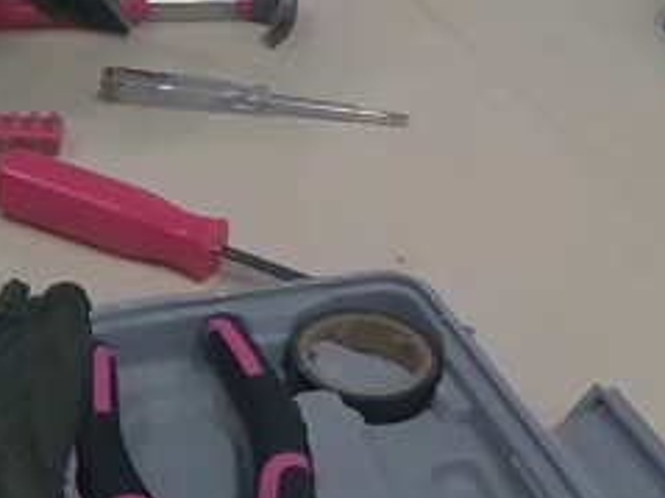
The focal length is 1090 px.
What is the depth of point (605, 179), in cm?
44.9
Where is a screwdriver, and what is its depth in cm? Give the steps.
Pixel: (62, 198)
Edge pixels: (135, 258), (157, 195)
Apparent span = sqrt((157 - 135)**2 + (258 - 195)**2) = 67 px
Actual span ~ 2.2 cm
Distance from the camera = focal length * actual span / apparent span = 1090 * 2.2 / 67 = 35.8 cm
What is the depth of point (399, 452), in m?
0.280
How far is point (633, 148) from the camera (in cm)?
47.7
